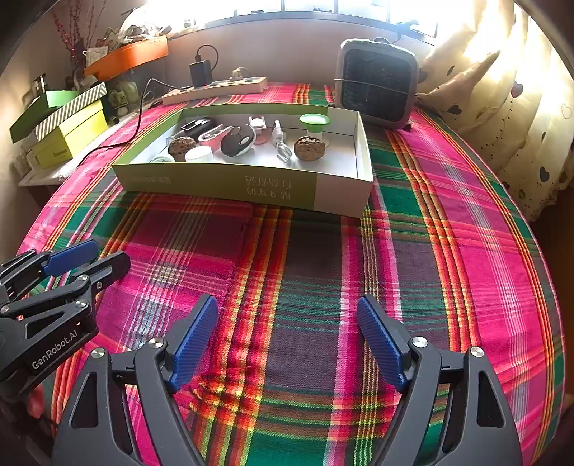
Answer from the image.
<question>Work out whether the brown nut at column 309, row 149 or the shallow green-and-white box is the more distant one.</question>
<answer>My answer is the brown nut.</answer>
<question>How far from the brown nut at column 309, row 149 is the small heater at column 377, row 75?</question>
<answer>Best guess: 17.3 centimeters.</answer>
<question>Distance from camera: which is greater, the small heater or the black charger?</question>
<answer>That would be the black charger.</answer>
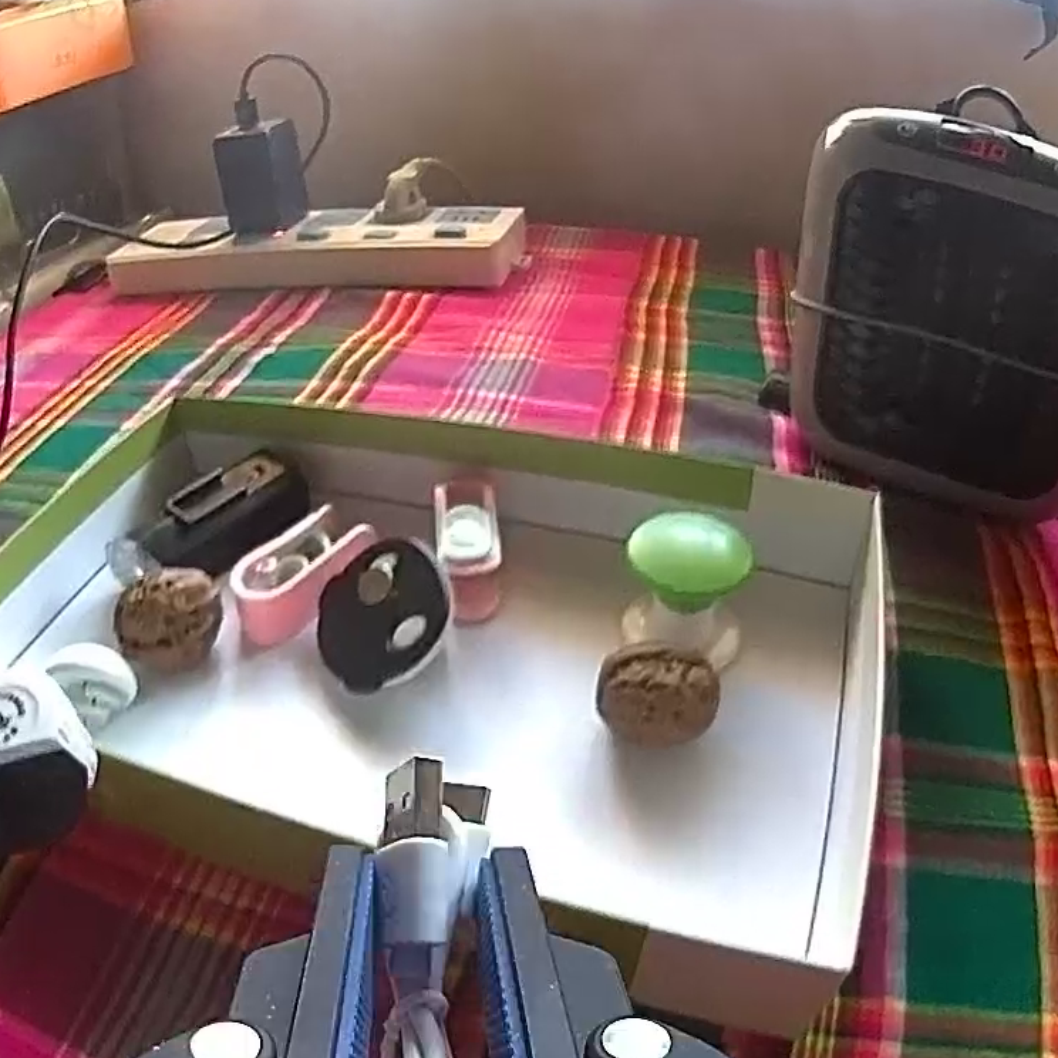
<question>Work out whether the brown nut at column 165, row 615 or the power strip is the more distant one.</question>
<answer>My answer is the power strip.</answer>
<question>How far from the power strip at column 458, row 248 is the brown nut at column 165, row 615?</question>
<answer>Best guess: 29.5 centimeters.</answer>
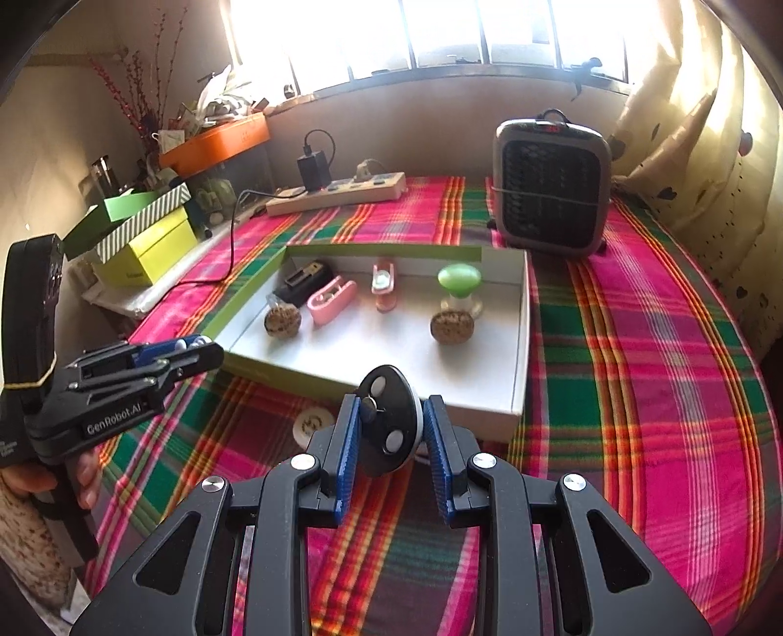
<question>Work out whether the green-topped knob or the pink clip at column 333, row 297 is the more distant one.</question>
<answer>My answer is the pink clip.</answer>
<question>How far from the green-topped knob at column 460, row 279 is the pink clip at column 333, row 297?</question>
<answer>Best guess: 10.5 centimeters.</answer>
